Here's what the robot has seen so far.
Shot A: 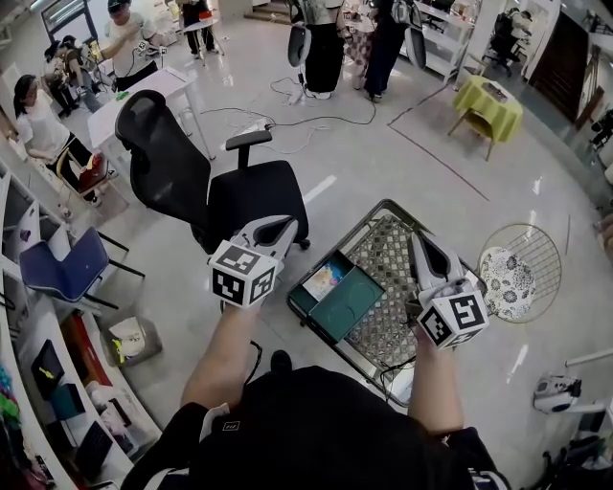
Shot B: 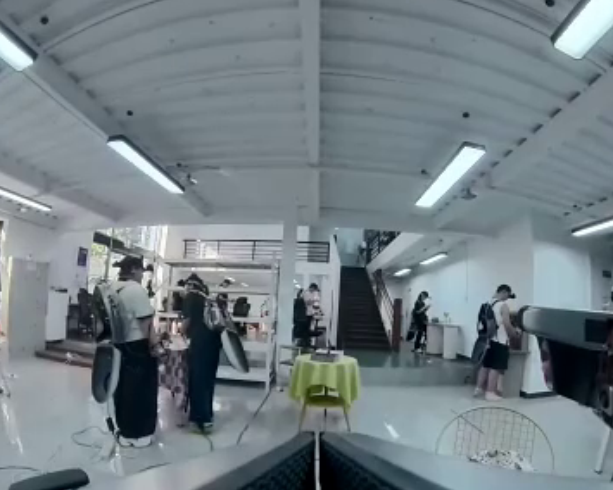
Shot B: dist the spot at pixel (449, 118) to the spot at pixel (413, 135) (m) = 0.39
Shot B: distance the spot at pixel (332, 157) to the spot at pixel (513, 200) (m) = 2.56
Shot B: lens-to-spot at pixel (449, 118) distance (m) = 2.09
